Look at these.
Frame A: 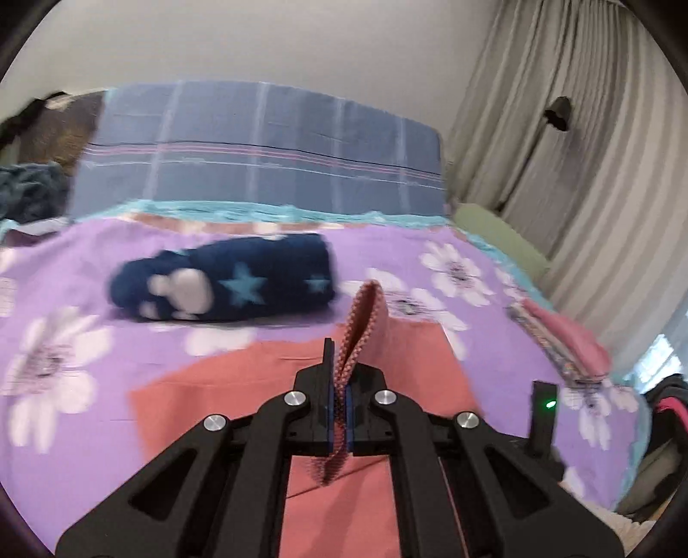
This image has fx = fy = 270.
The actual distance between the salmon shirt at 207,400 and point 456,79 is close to 178.4 cm.
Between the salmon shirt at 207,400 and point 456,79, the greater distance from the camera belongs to point 456,79.
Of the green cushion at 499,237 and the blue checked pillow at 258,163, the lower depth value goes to the blue checked pillow.
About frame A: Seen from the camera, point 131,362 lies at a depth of 22.5 cm.
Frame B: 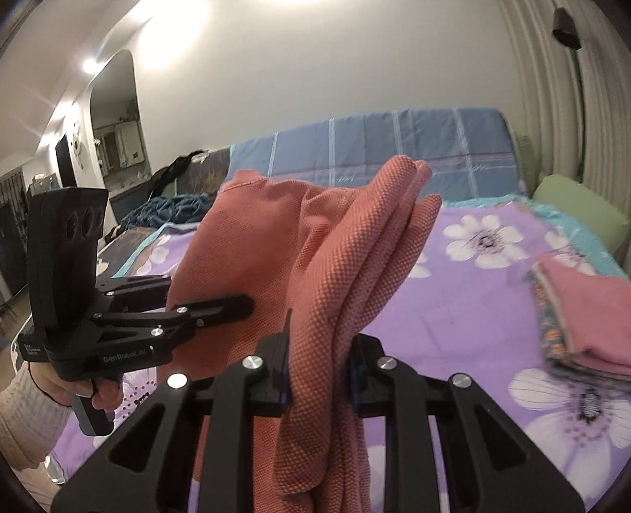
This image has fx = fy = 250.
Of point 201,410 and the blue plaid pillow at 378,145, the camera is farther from the blue plaid pillow at 378,145.
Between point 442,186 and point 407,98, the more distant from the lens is point 407,98.
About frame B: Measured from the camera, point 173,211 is 119.0 cm away.
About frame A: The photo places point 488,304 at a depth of 62.1 cm.
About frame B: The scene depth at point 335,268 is 10.0 cm.
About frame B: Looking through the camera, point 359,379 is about 7.9 cm away.
